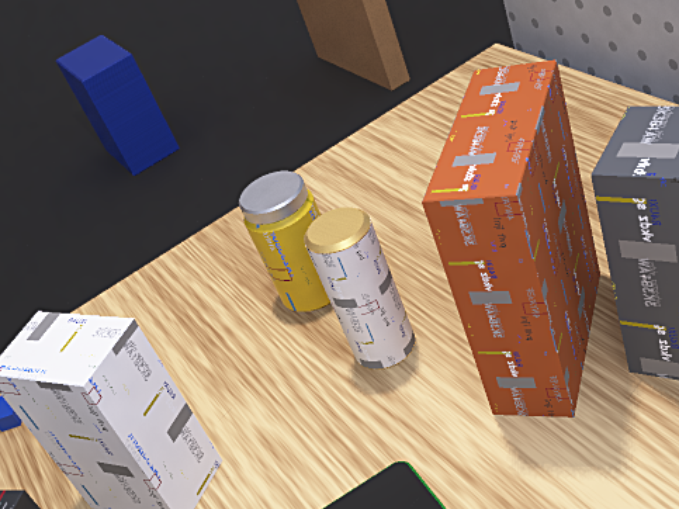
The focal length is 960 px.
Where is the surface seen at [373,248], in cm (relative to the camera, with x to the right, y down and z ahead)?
(2.5, -0.5, 71.7)

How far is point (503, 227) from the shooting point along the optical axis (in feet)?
1.908

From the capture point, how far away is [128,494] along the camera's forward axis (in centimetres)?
71.6

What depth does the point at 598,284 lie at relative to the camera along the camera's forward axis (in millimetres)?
773

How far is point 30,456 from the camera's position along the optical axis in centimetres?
84.0

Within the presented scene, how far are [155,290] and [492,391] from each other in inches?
16.59

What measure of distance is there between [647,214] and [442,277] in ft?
0.916

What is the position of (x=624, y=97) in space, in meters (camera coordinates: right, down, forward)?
(0.289, -0.158, 0.972)

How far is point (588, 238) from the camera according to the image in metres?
0.744

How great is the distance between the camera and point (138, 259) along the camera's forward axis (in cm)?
232.7

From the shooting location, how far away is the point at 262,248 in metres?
0.827

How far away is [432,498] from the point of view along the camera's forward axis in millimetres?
654

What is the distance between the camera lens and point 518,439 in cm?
68.0

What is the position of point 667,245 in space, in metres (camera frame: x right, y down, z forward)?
(0.205, -0.006, 0.598)

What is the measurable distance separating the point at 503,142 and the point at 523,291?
9.6 cm
